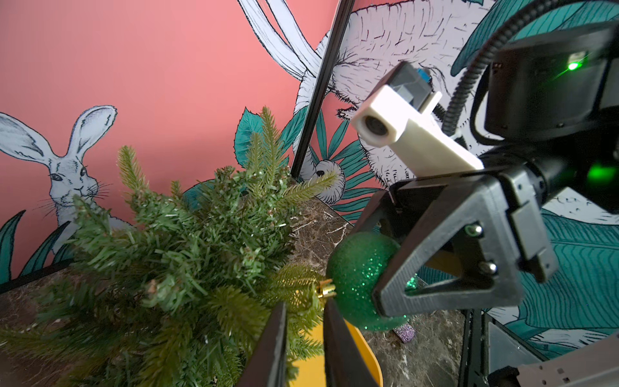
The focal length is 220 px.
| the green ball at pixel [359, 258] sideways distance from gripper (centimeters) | 3.2 to the right |
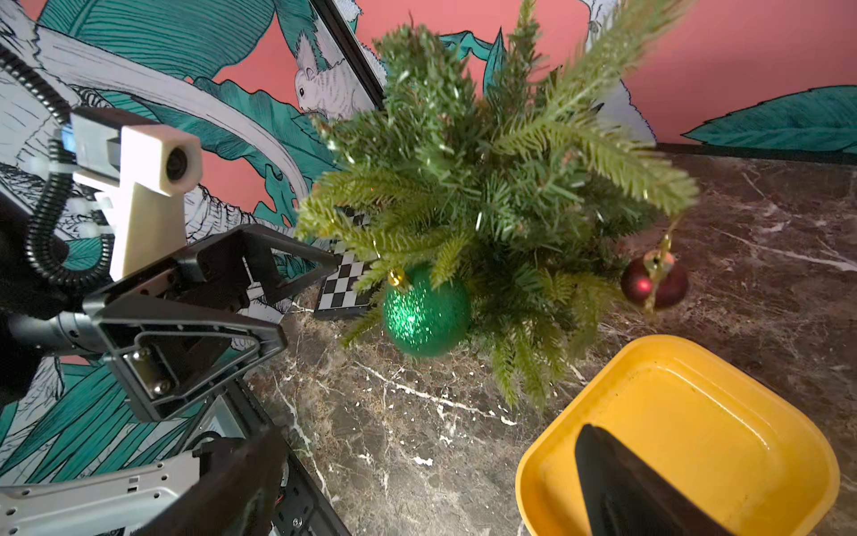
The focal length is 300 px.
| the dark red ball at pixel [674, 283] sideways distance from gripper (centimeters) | 11.4 to the right |
